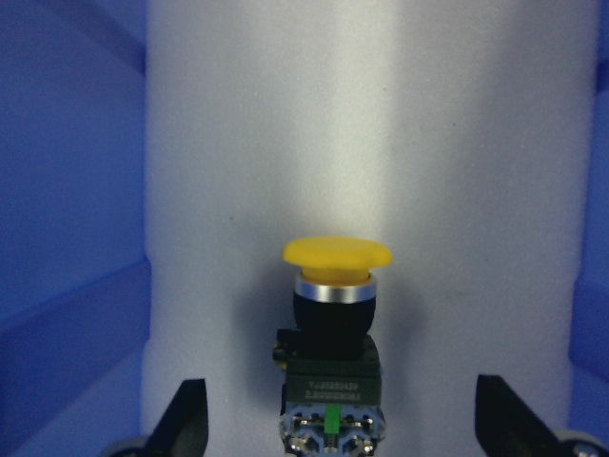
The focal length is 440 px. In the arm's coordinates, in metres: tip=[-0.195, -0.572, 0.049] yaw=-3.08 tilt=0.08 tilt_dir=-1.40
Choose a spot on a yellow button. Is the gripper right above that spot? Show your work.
Yellow button: pixel (333, 261)
Spot straight below the gripper: (340, 391)
Gap right in the picture ≈ -0.003 m
Gap up in the picture ≈ 0.048 m
Picture right, in the arm's axes = (cos(yaw), sin(yaw)) = (cos(-3.08), sin(-3.08)) = (-0.998, -0.062)
Picture up, in the arm's axes = (-sin(yaw), cos(yaw)) = (0.062, -0.998)
Move = gap right · picture right + gap up · picture up = -0.003 · (-0.998, -0.062) + 0.048 · (0.062, -0.998) = (0.006, -0.048) m
New position = tip + move = (-0.195, -0.572) + (0.006, -0.048) = (-0.189, -0.620) m
Length of the move = √(0.006² + (-0.048)²) = 0.048 m
Lined up (within 0.02 m)? 0.048 ≥ 0.02, so no
